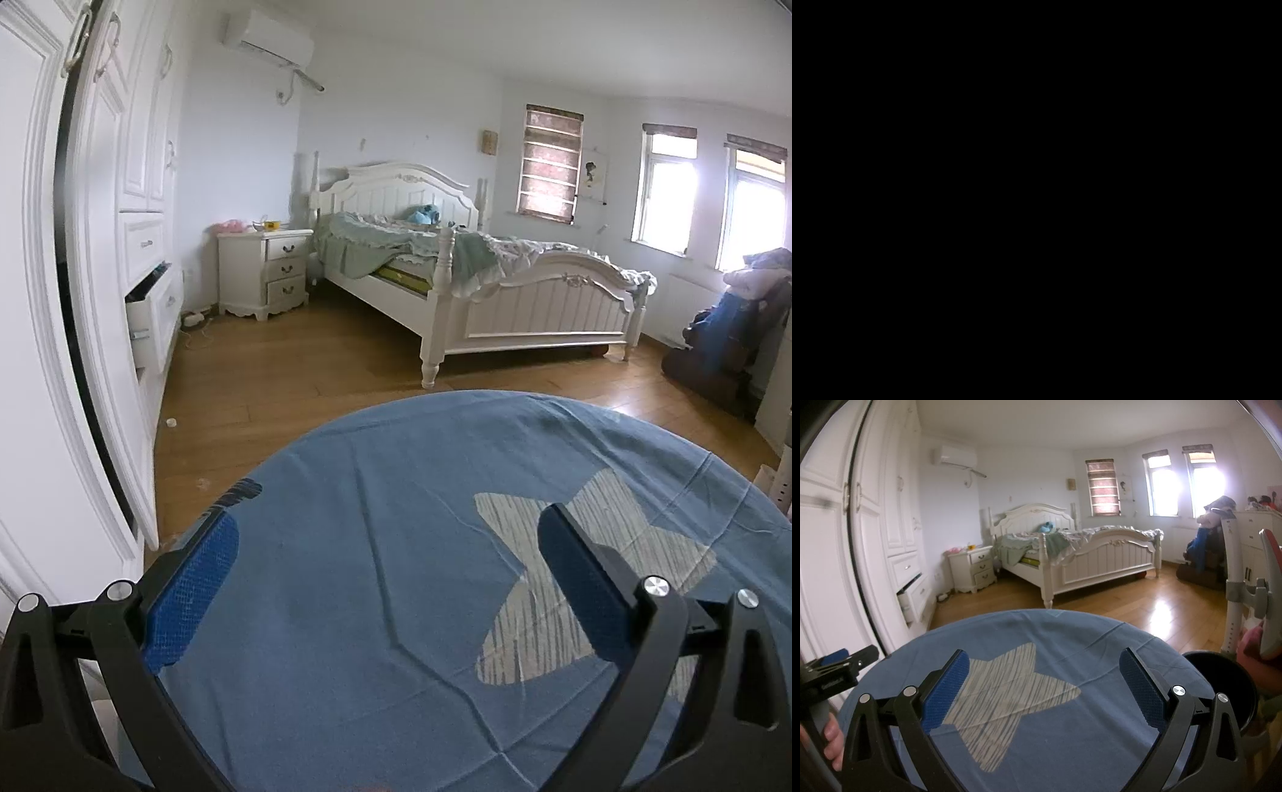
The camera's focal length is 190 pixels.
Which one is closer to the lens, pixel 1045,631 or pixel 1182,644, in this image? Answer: pixel 1045,631
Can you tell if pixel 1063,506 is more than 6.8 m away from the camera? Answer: nope
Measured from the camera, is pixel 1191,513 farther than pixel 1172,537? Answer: nope
